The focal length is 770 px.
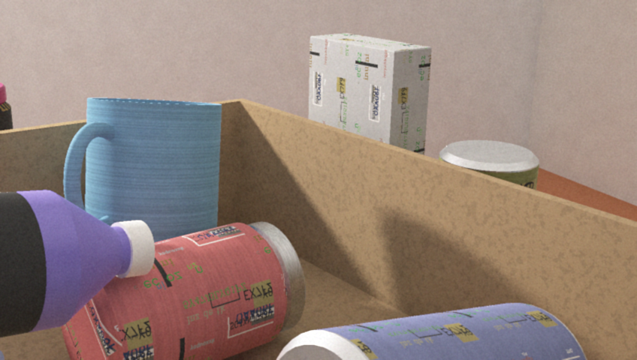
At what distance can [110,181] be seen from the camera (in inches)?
19.74

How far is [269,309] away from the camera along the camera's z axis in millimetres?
465

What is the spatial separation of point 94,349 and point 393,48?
0.294m

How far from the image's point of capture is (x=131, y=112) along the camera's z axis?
492 mm

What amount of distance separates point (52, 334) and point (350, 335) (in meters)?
0.321

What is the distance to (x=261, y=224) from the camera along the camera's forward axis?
1.643 feet

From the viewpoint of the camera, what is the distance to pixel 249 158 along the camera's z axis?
0.674 metres

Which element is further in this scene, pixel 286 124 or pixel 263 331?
pixel 286 124

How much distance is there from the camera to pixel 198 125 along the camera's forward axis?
20.05 inches

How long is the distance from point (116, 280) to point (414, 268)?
0.212 m

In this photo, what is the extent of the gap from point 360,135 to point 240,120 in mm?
133

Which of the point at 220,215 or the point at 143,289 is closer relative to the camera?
the point at 143,289

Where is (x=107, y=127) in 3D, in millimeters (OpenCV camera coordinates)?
(-134, -34, 490)

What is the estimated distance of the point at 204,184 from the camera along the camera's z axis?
1.707 feet

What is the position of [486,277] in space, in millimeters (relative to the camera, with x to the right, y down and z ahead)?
(106, 62, 486)

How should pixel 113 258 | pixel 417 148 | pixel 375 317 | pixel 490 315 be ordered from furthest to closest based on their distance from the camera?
pixel 417 148 > pixel 375 317 > pixel 113 258 > pixel 490 315

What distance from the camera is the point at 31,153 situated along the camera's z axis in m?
0.565
